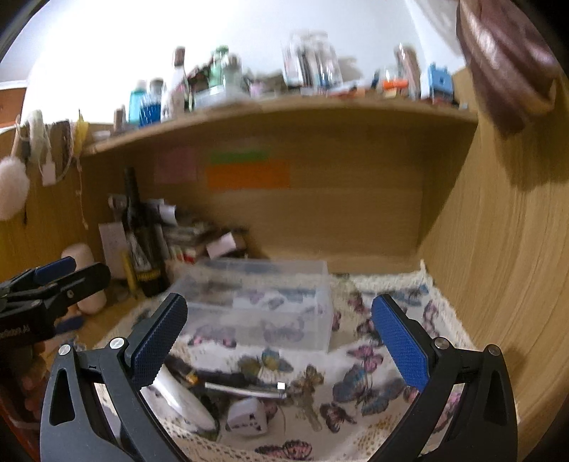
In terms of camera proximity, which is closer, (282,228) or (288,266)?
(288,266)

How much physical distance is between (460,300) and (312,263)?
0.935 ft

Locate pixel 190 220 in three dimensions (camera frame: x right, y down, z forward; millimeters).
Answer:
(-220, -38, 518)

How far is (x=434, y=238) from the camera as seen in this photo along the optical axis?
0.37m

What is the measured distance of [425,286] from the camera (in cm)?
37.3

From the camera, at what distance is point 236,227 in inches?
21.32

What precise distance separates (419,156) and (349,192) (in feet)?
0.62

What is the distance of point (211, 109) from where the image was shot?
251 millimetres

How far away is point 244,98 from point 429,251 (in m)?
0.45

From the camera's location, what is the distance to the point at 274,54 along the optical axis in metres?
0.40

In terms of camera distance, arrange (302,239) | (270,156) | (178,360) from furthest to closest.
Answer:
(302,239) → (270,156) → (178,360)

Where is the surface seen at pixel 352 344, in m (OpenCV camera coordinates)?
(0.112, 0.164, 0.292)

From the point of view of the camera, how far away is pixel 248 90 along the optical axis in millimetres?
353

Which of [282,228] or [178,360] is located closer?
[178,360]

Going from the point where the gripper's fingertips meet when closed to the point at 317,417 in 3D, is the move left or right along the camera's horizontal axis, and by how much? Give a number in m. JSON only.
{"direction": "right", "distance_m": 0.043}

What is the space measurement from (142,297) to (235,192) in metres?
0.34

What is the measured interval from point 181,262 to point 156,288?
0.279 feet

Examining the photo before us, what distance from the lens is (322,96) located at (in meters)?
0.23

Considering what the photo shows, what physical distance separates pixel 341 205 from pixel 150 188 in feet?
1.71

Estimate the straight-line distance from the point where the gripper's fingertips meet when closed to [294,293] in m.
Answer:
0.32

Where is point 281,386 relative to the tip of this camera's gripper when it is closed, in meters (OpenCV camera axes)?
(0.002, 0.146, 0.093)

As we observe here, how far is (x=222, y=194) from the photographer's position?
0.52 m

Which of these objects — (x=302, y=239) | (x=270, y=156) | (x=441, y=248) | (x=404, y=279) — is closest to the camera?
(x=441, y=248)

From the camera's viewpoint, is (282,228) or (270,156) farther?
(282,228)

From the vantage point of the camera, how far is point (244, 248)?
1.737ft

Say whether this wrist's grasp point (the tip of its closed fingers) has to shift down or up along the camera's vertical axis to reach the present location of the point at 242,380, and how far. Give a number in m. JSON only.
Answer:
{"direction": "down", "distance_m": 0.142}

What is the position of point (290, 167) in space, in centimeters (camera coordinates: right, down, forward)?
(2.6, -15.1, 47.0)
